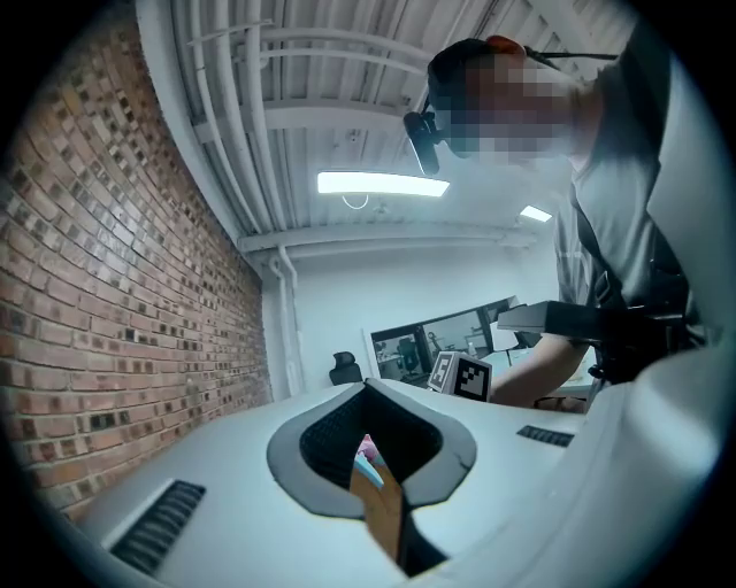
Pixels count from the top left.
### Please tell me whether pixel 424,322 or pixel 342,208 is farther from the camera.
Pixel 424,322

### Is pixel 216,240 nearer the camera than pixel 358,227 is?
Yes

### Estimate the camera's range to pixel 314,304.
2.29 m

